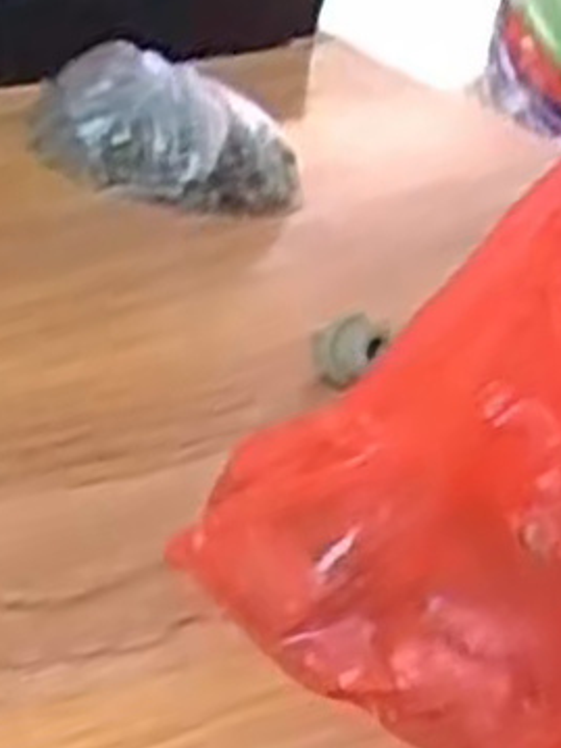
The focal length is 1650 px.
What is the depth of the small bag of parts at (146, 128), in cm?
71.9
